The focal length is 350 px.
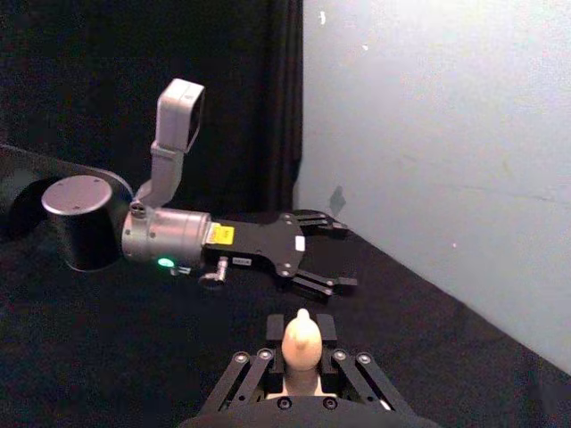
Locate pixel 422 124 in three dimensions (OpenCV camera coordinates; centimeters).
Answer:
(22.3, -14.4, 56.1)

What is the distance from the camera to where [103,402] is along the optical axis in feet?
1.019

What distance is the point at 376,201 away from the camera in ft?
2.253

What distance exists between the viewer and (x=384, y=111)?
64.4cm

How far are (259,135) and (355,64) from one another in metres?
0.354

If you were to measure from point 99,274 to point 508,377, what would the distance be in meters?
0.543

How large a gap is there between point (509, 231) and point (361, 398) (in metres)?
0.422

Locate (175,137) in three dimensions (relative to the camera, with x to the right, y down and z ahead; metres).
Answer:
(-0.079, -0.056, 0.256)

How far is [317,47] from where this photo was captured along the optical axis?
0.850 meters

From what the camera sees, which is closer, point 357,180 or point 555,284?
point 555,284

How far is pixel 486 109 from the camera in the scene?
455 mm

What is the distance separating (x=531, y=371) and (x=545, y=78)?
0.325 m

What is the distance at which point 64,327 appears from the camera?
402 mm

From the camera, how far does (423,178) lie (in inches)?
22.41

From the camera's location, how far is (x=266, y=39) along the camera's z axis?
0.910m

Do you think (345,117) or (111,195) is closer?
(111,195)

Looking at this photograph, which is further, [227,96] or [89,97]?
[227,96]

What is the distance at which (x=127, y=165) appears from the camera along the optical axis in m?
0.880

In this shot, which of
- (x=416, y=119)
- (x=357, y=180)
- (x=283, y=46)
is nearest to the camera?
(x=416, y=119)

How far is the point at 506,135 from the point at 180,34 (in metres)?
0.737

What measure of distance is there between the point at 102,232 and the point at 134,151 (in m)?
0.614

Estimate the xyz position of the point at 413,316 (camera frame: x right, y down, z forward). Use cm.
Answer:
(17.4, 13.8, 46.9)

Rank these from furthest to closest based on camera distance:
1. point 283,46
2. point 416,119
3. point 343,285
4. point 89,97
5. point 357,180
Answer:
point 283,46 > point 89,97 > point 357,180 > point 416,119 > point 343,285
